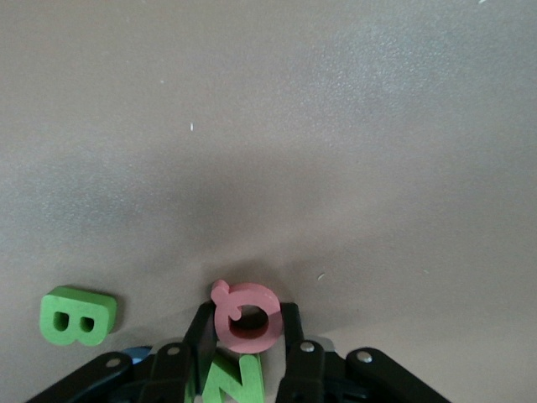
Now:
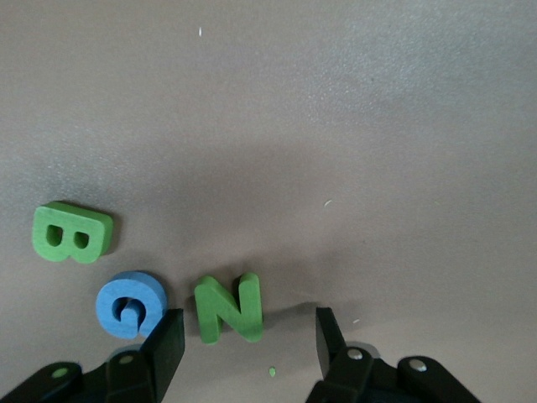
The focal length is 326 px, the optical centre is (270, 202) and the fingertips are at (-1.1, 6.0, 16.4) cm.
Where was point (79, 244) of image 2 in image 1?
[85, 328]
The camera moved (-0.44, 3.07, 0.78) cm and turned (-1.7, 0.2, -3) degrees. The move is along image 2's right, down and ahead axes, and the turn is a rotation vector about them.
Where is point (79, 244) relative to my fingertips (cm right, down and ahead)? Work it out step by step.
In image 1: (85, 328)
Lens distortion: small
Corrected for the turn = (85, 328) rotated by (1.7, -0.2, 3) degrees = (79, 308)
Disparity in y = 308 - 244 = 64 px
Pixels from centre = 308 - 202 = 106 px
Depth = (focal length · move down - pixels from centre · move ahead) / disparity = (326 · 3.07 - 106 · 0.78) / 64 = (1000.82 - 82.68) / 64 = 918.14 / 64 = 14.3 cm
Right of the camera = (x - centre x) · depth / focal length = (79 - 270) · 14.3 / 326 = -8.4 cm
Down from the camera = (y - centre y) · depth / focal length = (244 - 202) · 14.3 / 326 = 1.8 cm
From the fingertips = (right, down, depth) - fingertips = (-8.4, 1.8, 14.3) - (-1.1, 6.0, 16.4) = (-7.3, -4.2, -2.1) cm
Would the fingertips close on that exact spot? no
